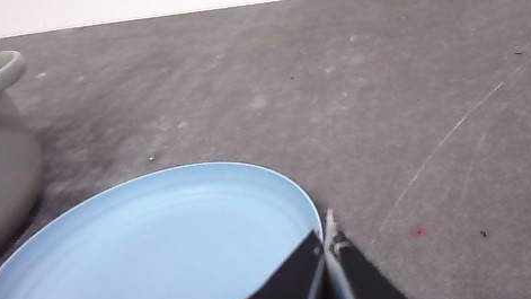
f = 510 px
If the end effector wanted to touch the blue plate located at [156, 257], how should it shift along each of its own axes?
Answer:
Left 0.107 meters, down 0.112 meters, forward 0.158 meters
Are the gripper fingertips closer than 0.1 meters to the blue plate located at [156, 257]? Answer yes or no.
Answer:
No
